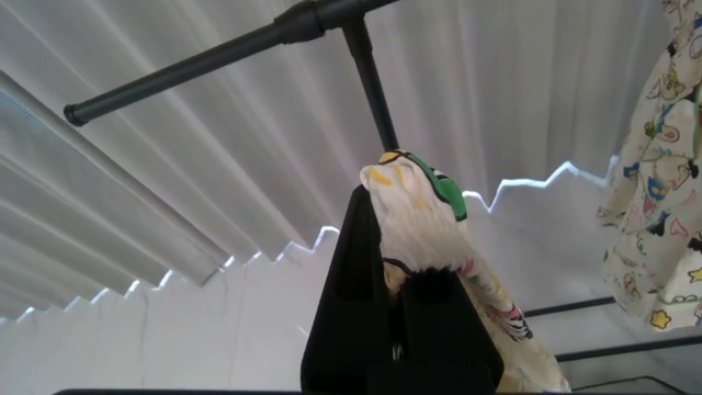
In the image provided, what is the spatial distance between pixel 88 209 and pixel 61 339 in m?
0.87

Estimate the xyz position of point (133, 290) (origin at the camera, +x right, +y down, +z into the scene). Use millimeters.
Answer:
(-1045, 441, 1694)

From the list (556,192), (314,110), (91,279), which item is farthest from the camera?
(91,279)

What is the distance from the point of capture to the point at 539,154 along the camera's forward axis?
1.29 meters

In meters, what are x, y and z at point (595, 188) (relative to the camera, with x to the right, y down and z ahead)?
(0.906, -0.040, 1.297)

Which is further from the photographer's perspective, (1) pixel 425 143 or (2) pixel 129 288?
(2) pixel 129 288

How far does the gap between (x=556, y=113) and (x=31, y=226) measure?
1.96 m

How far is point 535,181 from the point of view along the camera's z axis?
1.39 meters

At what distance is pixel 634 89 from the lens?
42.15 inches

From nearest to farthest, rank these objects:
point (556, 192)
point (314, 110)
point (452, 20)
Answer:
point (452, 20)
point (314, 110)
point (556, 192)

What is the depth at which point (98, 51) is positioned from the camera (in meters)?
0.87

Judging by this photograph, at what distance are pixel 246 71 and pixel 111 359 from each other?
1406 millimetres

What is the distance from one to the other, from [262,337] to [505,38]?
1.31 meters

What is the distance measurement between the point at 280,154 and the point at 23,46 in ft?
2.30

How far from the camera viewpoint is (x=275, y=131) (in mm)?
1131

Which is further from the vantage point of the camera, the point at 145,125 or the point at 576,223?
the point at 576,223

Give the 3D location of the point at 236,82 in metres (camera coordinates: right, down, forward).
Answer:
(-0.315, -0.324, 0.985)

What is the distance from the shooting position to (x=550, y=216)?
1.29 metres

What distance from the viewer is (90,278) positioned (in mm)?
1621

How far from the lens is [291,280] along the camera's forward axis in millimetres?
1478

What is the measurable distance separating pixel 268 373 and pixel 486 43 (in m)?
1.30

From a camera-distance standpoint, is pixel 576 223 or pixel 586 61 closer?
pixel 586 61

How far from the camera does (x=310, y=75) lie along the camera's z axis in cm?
100.1
